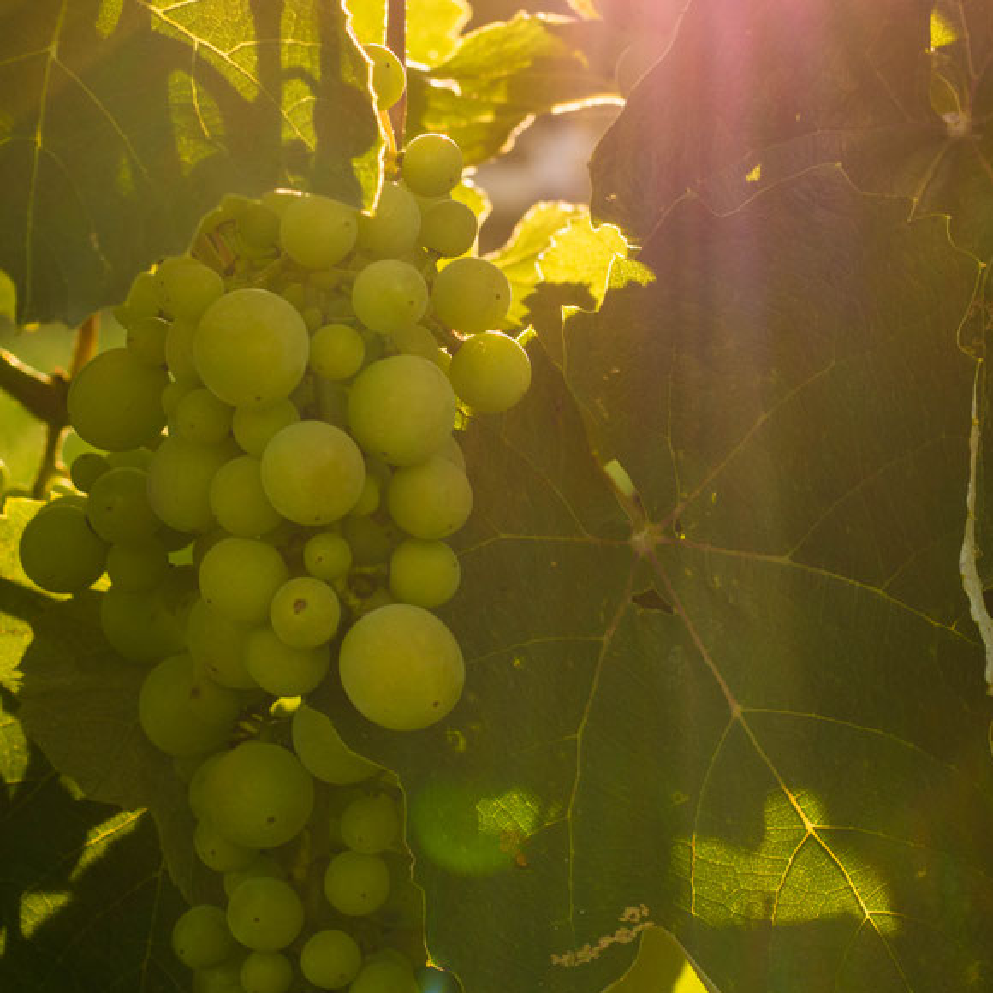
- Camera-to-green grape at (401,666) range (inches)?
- About 10.6 inches from the camera.
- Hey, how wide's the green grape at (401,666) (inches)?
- 0.7 inches, roughly.
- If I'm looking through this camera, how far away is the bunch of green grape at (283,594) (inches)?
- Maybe 10.8 inches.
